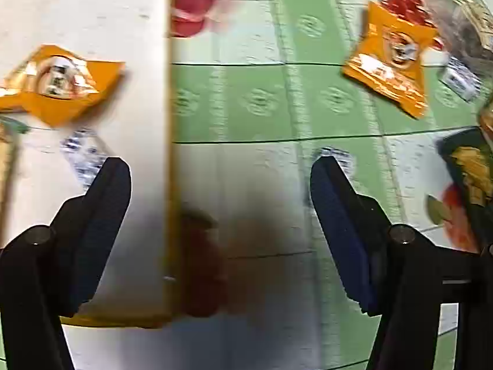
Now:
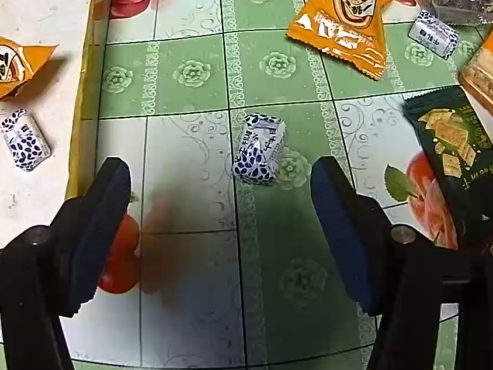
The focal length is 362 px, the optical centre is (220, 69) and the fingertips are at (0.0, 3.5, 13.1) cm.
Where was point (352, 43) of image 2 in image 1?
[399, 85]
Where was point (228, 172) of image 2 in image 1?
[300, 199]
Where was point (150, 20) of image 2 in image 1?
[210, 42]
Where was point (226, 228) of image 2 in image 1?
[302, 251]
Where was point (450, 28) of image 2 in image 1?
[474, 76]
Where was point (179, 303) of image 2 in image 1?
[262, 321]
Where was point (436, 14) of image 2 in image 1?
[464, 63]
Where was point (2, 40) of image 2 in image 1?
[56, 49]
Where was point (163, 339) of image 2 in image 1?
[251, 356]
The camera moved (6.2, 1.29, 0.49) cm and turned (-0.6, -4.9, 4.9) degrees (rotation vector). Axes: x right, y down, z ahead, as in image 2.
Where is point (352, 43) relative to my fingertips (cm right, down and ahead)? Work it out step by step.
In image 1: (399, 85)
Lens distortion: too large to triangulate
Estimated depth ≈ 21.1 cm
Right of the camera ≈ 8.1 cm
Down from the camera ≈ -1.6 cm
From the fingertips = (right, down, depth) - fingertips = (8.1, -1.6, 21.1) - (0.0, 3.5, 13.1) = (8.1, -5.1, 8.0) cm
Between the fingers? no
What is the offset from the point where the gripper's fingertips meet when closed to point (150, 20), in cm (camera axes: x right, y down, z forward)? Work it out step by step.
In image 1: (210, 42)
Lens distortion: small
Without the rotation = (210, 42) rotated by (0.6, 4.9, -4.9) degrees = (239, 38)
Parallax in x = 239 - 150 = 89 px
Pixels from centre = 239 - 220 = 19 px
Depth = (focal length · move right - pixels from centre · move ahead) / parallax = (362 · 6.2 - 19 · 0.49) / 89 = (2244.4 - 9.31) / 89 = 2235.09 / 89 = 25.1 cm
Right of the camera = (x - centre x) · depth / focal length = (150 - 220) · 25.1 / 362 = -4.9 cm
Down from the camera = (y - centre y) · depth / focal length = (20 - 69) · 25.1 / 362 = -3.4 cm
From the fingertips = (right, down, depth) - fingertips = (-4.9, -3.4, 25.1) - (0.0, 3.5, 13.1) = (-4.9, -6.9, 12.0) cm
Between the fingers? no
